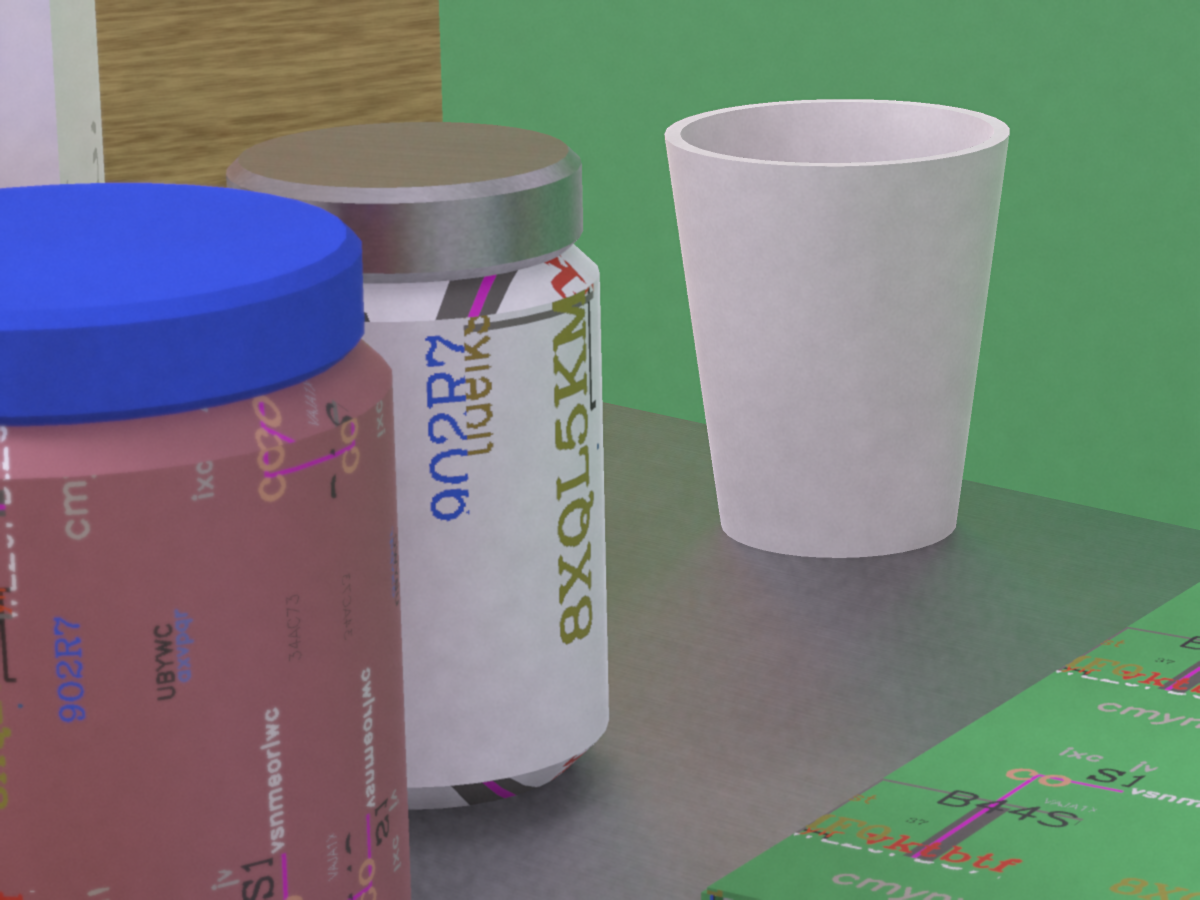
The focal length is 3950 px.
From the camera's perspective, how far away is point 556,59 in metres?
1.337

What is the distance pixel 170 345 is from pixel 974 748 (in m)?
0.174

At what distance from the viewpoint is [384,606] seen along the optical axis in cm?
52.5

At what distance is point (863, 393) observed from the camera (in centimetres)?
74.4

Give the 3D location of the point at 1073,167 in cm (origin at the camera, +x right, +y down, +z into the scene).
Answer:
(14.4, -8.6, 120.1)

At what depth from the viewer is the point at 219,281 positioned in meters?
0.499

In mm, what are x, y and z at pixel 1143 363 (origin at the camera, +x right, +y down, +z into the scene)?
(165, -26, 1199)

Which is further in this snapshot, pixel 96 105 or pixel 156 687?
pixel 96 105

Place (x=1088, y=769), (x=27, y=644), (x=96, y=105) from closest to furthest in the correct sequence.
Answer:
(x=27, y=644) < (x=1088, y=769) < (x=96, y=105)

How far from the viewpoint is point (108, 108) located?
3620 millimetres

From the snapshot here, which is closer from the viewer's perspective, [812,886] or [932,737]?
[812,886]

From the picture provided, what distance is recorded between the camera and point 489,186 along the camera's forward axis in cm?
60.6

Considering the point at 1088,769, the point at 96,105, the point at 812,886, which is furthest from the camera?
the point at 96,105

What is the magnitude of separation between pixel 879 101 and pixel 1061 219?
430 mm

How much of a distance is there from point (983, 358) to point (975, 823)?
2.196ft

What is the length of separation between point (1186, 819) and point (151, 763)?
0.540 ft

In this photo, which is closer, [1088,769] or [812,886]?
[812,886]

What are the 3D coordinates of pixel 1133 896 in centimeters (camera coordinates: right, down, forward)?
(7.5, 6.2, 55.1)

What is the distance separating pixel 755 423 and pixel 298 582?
0.258 metres

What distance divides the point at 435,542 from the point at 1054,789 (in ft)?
0.338

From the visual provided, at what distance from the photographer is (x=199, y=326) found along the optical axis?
1.612 ft

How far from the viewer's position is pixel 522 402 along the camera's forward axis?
2.015 feet

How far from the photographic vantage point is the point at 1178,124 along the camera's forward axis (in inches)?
46.13
